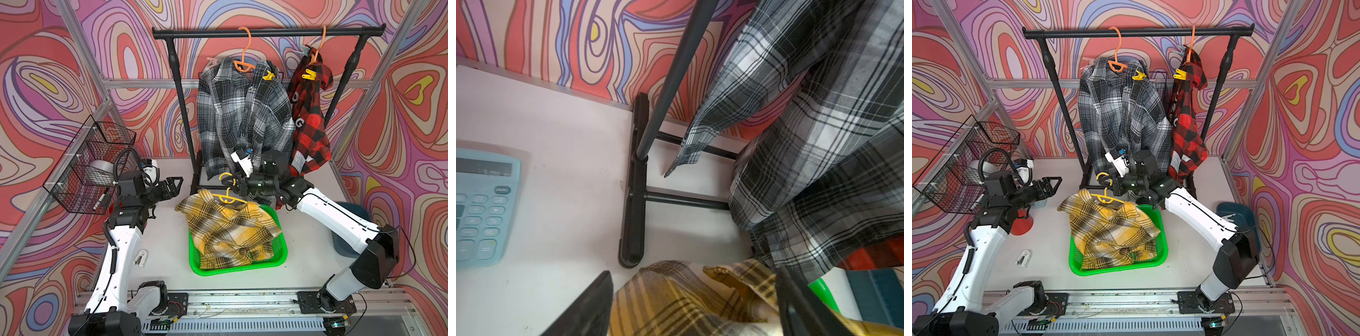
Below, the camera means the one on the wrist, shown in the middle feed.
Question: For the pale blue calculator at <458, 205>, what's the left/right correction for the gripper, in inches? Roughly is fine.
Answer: For the pale blue calculator at <458, 205>: 12 inches to the left.

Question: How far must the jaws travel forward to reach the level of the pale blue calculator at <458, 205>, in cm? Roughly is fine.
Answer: I'd say 15 centimeters.

